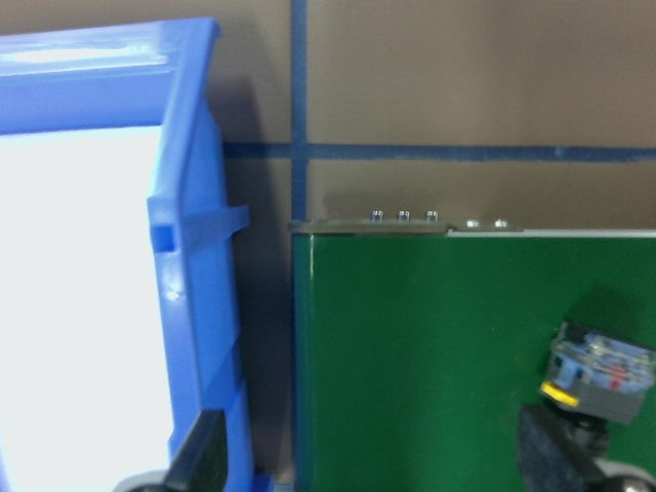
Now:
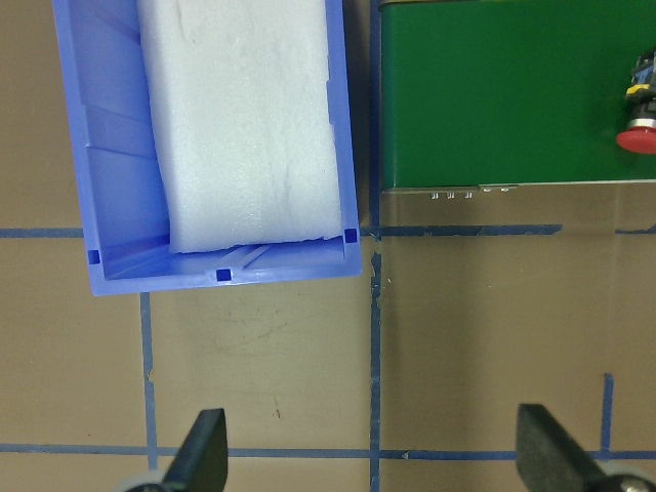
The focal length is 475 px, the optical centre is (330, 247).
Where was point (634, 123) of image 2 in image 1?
out of view
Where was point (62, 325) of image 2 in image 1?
out of view
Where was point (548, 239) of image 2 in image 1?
out of view
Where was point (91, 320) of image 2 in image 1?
out of view
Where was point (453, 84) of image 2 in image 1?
[402, 360]
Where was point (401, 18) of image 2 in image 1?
[320, 260]
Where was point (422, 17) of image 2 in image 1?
[354, 259]
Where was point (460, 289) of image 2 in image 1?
out of view
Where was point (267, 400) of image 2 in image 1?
out of view
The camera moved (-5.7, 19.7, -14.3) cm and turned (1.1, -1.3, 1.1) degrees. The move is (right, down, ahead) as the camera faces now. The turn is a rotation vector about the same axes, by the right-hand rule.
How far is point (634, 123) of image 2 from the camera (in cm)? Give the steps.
Match in image 1: out of view, so can't triangulate
Estimated depth ≈ 37.3 cm
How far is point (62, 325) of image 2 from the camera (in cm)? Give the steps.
Match in image 1: out of view, so can't triangulate
Estimated depth ≈ 50.4 cm
